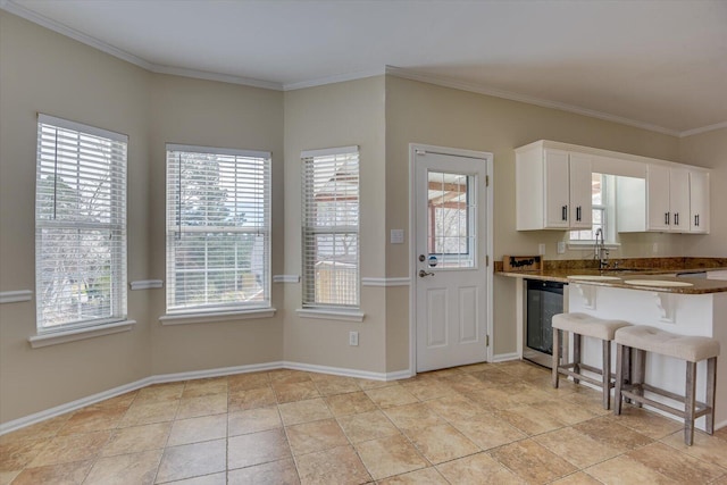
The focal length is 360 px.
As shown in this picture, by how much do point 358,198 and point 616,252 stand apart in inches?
130

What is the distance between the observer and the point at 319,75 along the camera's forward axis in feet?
10.6

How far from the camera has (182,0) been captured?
2.25 metres

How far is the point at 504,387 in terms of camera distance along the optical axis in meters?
2.96

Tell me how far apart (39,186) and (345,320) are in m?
2.46

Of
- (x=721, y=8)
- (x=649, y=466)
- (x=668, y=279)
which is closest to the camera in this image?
(x=649, y=466)

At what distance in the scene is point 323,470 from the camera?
1.89m

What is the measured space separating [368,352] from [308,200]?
4.94 feet

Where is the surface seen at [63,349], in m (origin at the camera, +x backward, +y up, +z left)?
(-2.55, -0.76, 2.14)

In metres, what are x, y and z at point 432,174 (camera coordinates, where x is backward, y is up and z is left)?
(-3.33, 0.64, -0.64)

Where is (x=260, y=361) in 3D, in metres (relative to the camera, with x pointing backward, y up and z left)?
(-3.38, -1.13, 0.97)

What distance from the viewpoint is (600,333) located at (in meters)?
2.61

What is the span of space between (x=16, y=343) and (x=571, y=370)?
13.6ft

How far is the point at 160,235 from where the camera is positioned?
10.1 feet

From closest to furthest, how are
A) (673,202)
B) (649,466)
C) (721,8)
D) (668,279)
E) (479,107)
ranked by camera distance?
1. (649,466)
2. (721,8)
3. (668,279)
4. (479,107)
5. (673,202)

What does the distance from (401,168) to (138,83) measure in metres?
2.33

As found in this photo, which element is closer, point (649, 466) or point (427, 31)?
point (649, 466)

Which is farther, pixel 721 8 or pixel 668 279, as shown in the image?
pixel 668 279

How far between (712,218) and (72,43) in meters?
7.05

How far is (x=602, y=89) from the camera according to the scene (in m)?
3.52

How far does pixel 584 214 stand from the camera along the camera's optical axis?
11.9ft

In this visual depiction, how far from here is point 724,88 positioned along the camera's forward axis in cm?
348

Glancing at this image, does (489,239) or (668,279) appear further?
(489,239)
